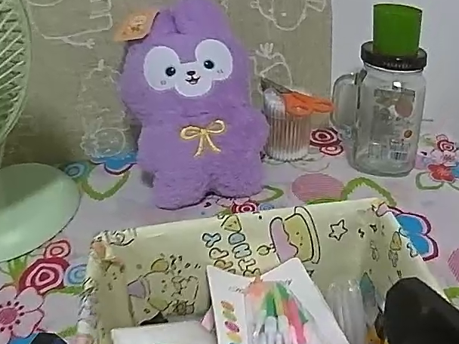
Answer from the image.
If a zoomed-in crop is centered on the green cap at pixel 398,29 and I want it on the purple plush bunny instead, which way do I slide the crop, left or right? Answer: left
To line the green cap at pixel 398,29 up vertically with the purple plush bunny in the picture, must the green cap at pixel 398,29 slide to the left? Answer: yes
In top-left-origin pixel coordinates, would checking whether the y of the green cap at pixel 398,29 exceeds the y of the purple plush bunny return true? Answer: no
